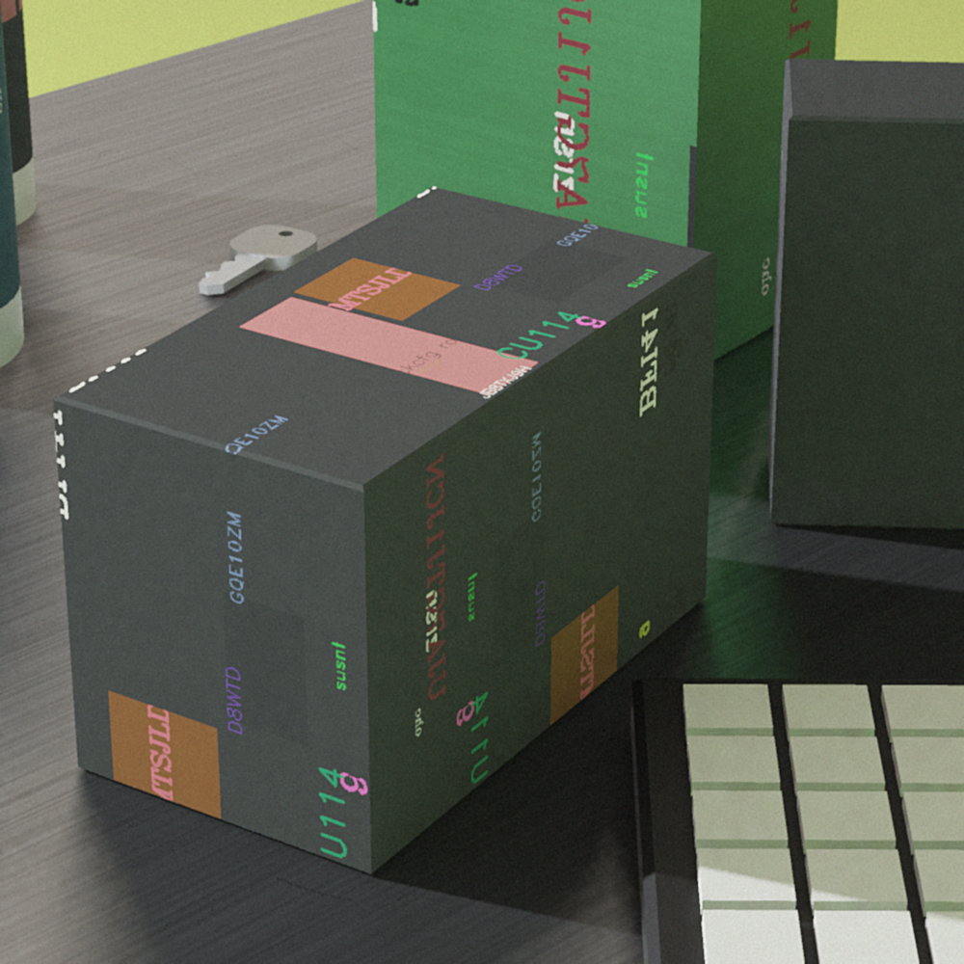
The box seen at 386,517 and the key seen at 259,255 are 29.1 centimetres apart.
The box seen at 386,517 lies at roughly 55.7 centimetres from the camera.
Pixel 138,851 lies at roughly 59.1 centimetres from the camera.
The camera is separated from the key seen at 259,255 by 83.7 centimetres.
